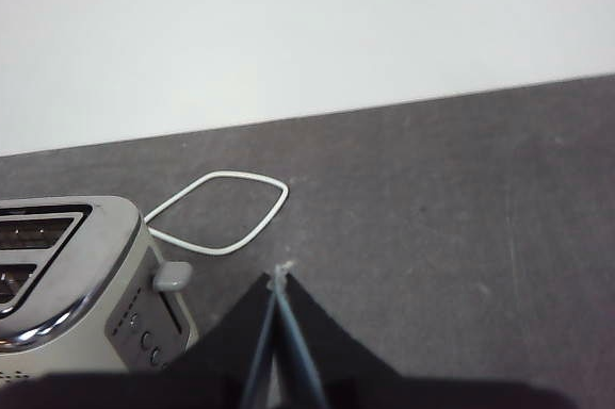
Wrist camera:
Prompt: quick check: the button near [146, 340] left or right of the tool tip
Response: The answer is left.

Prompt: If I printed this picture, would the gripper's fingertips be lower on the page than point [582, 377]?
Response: No.

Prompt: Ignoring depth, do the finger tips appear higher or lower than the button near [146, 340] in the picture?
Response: The finger tips are higher in the picture.

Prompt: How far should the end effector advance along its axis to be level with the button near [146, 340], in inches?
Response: Around 7.4 inches forward.

